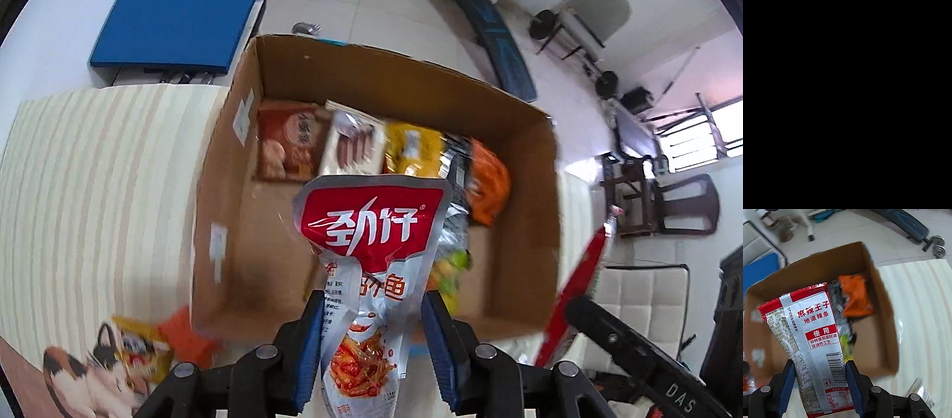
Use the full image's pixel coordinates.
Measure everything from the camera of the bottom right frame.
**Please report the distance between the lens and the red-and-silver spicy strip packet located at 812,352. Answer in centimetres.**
10.0 cm

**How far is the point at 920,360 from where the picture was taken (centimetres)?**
27.1 cm

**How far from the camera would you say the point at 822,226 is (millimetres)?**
1422 mm

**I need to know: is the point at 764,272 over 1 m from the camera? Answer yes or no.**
No

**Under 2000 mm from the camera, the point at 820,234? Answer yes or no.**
Yes

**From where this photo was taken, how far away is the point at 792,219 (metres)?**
1.485 m

